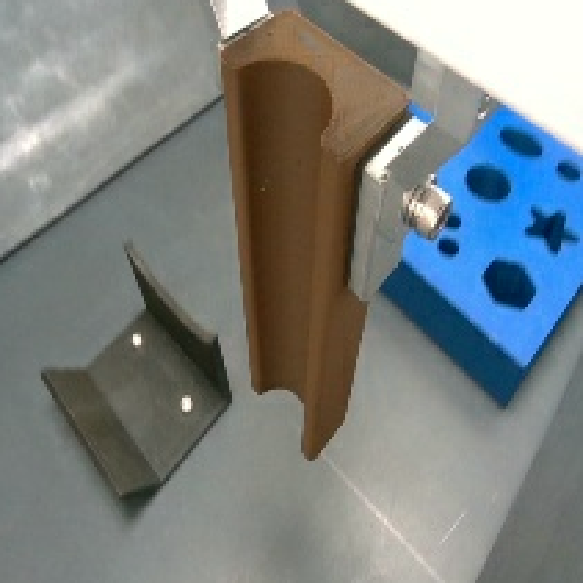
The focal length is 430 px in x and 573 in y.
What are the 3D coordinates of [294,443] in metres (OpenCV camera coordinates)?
(0.002, 0.094, 0.356)

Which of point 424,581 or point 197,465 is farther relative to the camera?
point 197,465

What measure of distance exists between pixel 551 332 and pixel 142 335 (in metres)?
0.359

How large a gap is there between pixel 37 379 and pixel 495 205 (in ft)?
1.472

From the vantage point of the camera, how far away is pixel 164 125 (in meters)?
0.565

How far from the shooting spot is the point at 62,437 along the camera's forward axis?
370 mm

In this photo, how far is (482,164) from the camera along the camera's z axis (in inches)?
17.20

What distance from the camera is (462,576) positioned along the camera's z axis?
0.989 ft

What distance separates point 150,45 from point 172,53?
2.9cm

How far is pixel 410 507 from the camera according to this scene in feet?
1.072

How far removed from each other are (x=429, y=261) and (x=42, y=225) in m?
0.426

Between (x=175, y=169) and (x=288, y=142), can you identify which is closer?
(x=288, y=142)

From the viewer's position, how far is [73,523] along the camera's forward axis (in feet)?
1.095

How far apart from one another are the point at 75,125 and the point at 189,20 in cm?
19.1

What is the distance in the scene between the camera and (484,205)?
0.407m

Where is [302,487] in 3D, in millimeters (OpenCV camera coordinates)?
(9, 116, 339)

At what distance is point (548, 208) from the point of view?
0.401 metres

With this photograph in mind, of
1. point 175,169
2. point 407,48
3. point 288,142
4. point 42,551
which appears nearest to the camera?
point 288,142

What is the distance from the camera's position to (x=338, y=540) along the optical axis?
0.318 meters

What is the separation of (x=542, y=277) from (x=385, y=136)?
0.316 meters

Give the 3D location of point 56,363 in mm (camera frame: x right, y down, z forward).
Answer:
(-223, 51, 407)

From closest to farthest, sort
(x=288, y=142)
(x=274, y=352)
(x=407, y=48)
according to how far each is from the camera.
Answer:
(x=288, y=142) → (x=274, y=352) → (x=407, y=48)

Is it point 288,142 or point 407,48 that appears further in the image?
point 407,48
